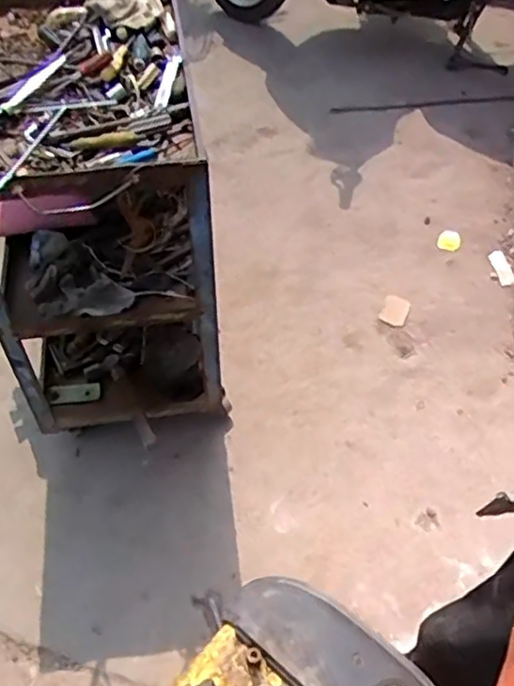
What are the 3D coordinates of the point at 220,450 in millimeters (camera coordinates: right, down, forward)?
(-79, 231, 1414)

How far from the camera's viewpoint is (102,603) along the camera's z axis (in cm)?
121.1

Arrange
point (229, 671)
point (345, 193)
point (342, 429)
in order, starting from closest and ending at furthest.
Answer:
point (229, 671) < point (342, 429) < point (345, 193)

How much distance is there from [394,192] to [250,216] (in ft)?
1.473

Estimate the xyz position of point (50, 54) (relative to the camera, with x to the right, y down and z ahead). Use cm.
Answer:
(-33.9, -47.1, 109.2)

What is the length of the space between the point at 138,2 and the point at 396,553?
1.161m

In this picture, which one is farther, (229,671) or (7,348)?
(7,348)

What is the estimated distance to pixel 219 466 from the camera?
55.00 inches

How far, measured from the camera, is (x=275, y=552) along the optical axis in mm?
1293

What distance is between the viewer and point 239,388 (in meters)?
1.493

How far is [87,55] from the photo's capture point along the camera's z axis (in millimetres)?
1091

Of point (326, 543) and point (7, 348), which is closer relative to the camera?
point (7, 348)

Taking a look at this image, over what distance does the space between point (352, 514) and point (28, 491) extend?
0.663 meters

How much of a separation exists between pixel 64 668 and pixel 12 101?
961 millimetres

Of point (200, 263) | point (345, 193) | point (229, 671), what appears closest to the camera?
point (229, 671)

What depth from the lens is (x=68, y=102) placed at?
41.17 inches

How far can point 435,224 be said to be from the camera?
1.872m

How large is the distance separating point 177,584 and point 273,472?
30.8 centimetres

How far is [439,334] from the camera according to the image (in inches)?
64.44

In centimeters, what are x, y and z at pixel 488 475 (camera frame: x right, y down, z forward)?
(48.9, 28.0, 141.4)

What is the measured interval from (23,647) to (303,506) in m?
0.590

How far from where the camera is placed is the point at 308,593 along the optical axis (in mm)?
729

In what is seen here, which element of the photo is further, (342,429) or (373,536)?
(342,429)
